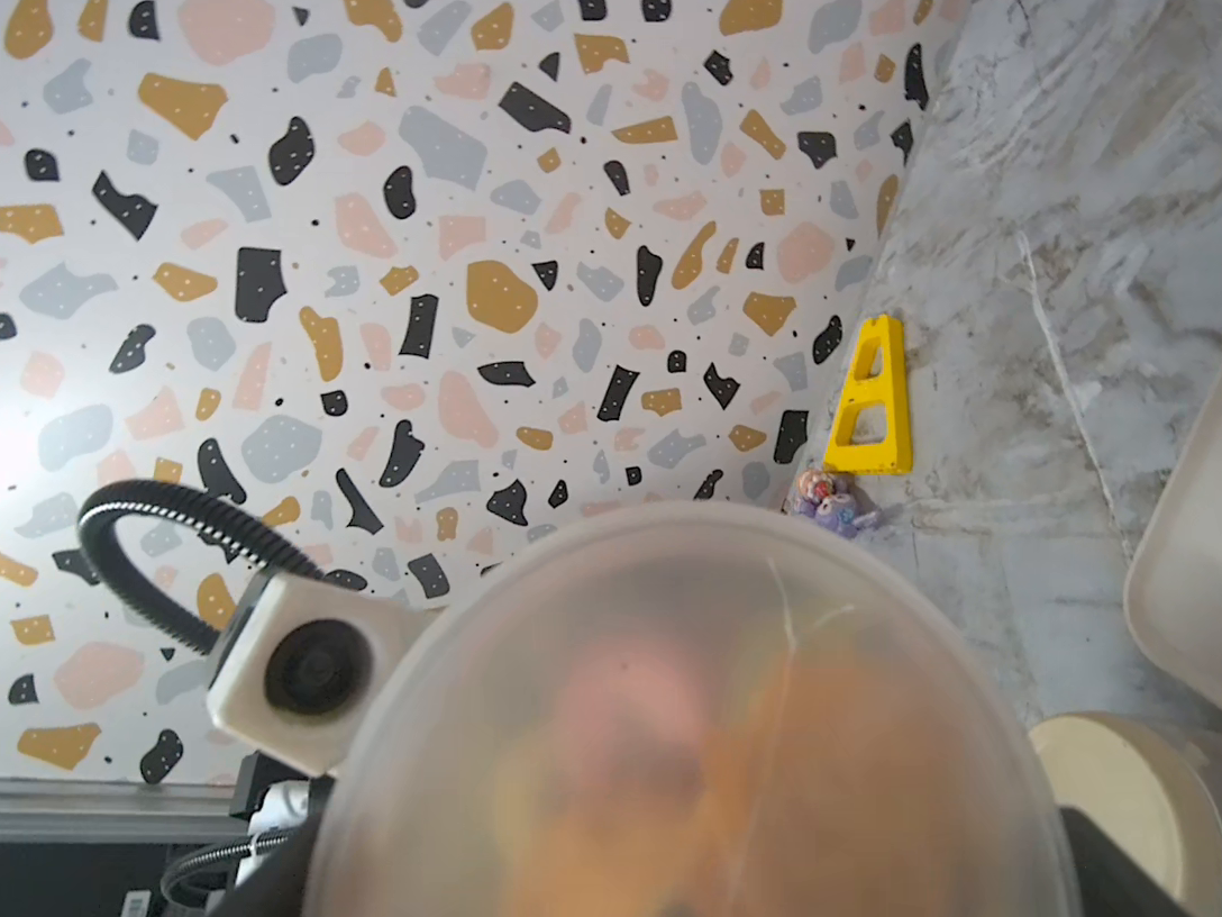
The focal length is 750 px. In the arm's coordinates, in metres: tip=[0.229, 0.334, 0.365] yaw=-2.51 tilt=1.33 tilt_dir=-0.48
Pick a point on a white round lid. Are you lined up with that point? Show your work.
White round lid: pixel (692, 859)
Where the gripper would land if lowered vertically: (700, 851)
Offset right in the picture ≈ 0.006 m
Offset up in the picture ≈ -0.002 m
Picture right, in the arm's axes = (cos(yaw), sin(yaw)) = (cos(-2.51), sin(-2.51)) = (-0.807, -0.590)
Picture up, in the arm's axes = (-sin(yaw), cos(yaw)) = (0.590, -0.807)
Move = offset right × picture right + offset up × picture up = 0.006 × (-0.807, -0.590) + (-0.002) × (0.590, -0.807) = (-0.006, -0.002) m
New position = tip + move = (0.229, 0.334) + (-0.006, -0.002) = (0.223, 0.332) m
Distance to move = √((-0.006)² + (-0.002)²) = 0.006 m
Lined up (within 0.02 m)? 0.006 < 0.02, so yes
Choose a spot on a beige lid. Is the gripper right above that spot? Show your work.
Beige lid: pixel (1111, 765)
Where the gripper would land if lowered vertically: (700, 851)
Offset right in the picture ≈ -0.097 m (measured parallel to the ground, though from here the point appears right of the landing spot)
Offset up in the picture ≈ 0.050 m
Picture right, in the arm's axes = (cos(yaw), sin(yaw)) = (cos(-2.51), sin(-2.51)) = (-0.807, -0.590)
Picture up, in the arm's axes = (-sin(yaw), cos(yaw)) = (0.590, -0.807)
Move = offset right × picture right + offset up × picture up = -0.097 × (-0.807, -0.590) + 0.050 × (0.590, -0.807) = (0.108, 0.017) m
New position = tip + move = (0.229, 0.334) + (0.108, 0.017) = (0.337, 0.351) m
Distance to move = √(0.108² + 0.017²) = 0.109 m
Lined up (within 0.02 m)? 0.109 ≥ 0.02, so no
